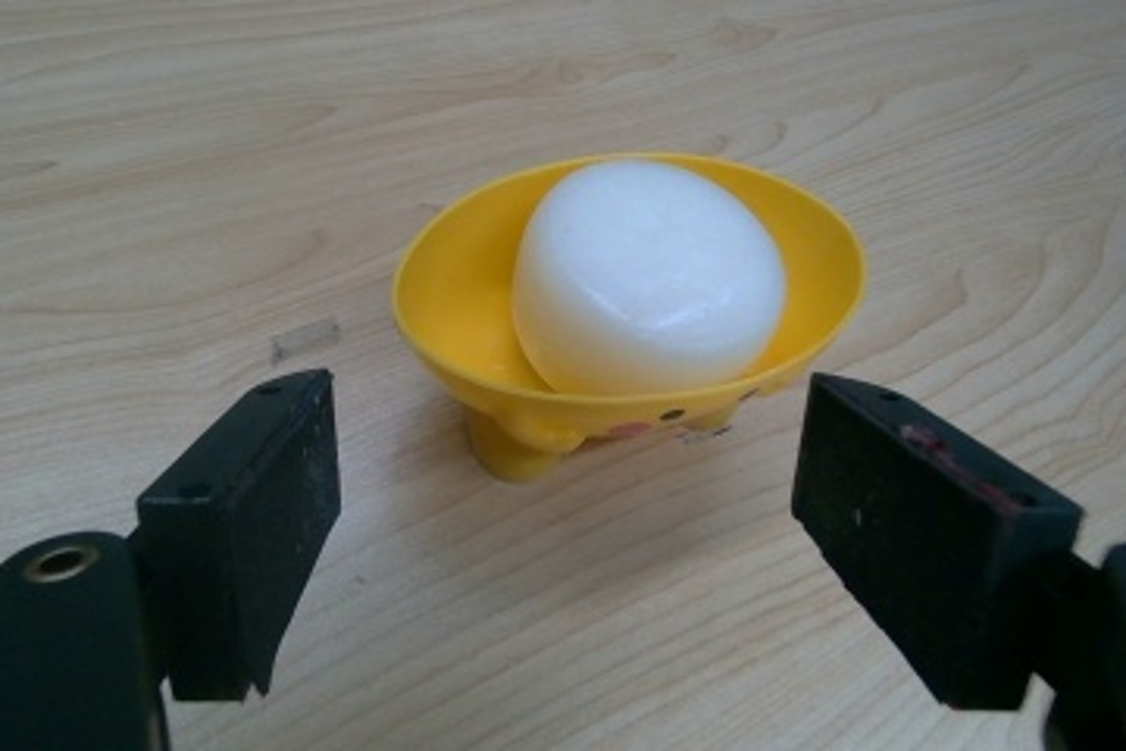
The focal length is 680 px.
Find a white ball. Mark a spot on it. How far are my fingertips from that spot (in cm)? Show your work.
Where the fingertips would meet: at (558, 421), depth ~ 11.4 cm
White ball: at (649, 273), depth ~ 15.4 cm
Forward = object depth - fingertip depth = 15.4 - 11.4 = 4.0 cm
Right of the fingertips ~ 2.4 cm
Down from the fingertips ~ -3.1 cm
Straight-line distance = sqrt(forward**2 + right**2 + down**2) = sqrt(4.0**2 + 2.4**2 + (-3.1)**2) = 5.6 cm
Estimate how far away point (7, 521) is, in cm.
16.6
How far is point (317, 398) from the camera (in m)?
0.090
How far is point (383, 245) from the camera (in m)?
0.230
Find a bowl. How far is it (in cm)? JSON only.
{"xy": [530, 424], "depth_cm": 15.3}
